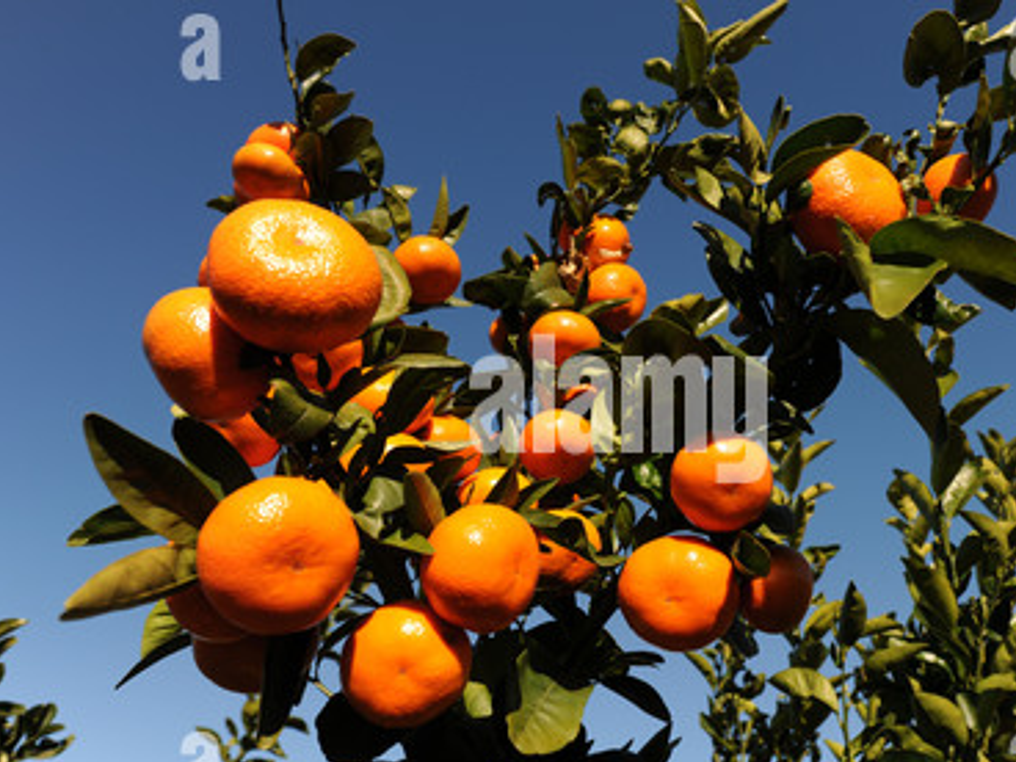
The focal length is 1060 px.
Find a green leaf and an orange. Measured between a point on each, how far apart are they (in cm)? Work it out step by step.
Green leaf: pixel (973, 252), depth ≈ 38.7 cm
Orange: pixel (294, 277), depth ≈ 38.2 cm
Difference in the image plane ≈ 24.6 cm
Depth difference = 38.7 - 38.2 = 0.5 cm
Straight-line distance = √(difference in the image plane² + depth difference²) = √(24.6² + 0.5²) = 24.6 cm
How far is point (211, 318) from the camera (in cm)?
39.7
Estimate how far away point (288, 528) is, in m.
0.37
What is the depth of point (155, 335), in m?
0.39
